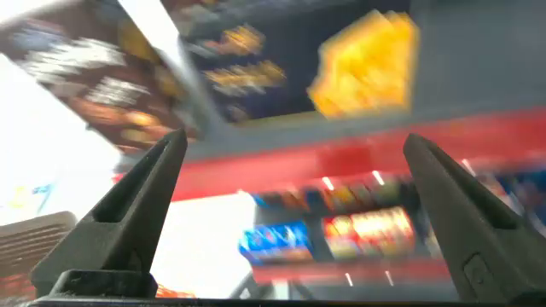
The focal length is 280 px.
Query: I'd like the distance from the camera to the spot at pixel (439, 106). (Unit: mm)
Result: 226
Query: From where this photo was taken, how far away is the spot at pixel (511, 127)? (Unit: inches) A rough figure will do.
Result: 8
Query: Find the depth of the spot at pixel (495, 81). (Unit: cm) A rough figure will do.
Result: 23
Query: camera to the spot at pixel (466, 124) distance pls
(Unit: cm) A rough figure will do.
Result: 21
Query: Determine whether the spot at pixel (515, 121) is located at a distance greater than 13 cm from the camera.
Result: Yep
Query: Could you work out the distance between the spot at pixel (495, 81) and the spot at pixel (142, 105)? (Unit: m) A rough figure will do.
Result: 0.30
